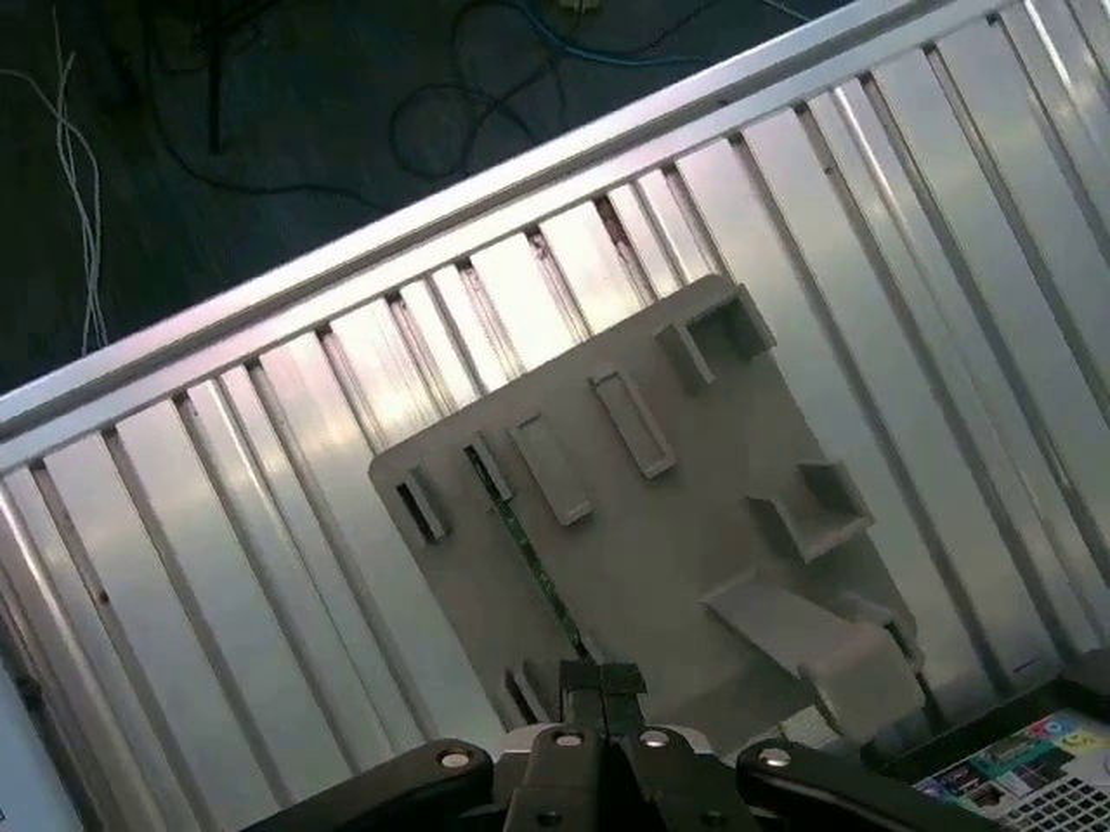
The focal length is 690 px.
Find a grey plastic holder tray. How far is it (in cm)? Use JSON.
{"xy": [687, 520], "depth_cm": 34.6}
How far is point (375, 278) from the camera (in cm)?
35.2
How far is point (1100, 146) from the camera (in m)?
0.366
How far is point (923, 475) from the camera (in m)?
0.358
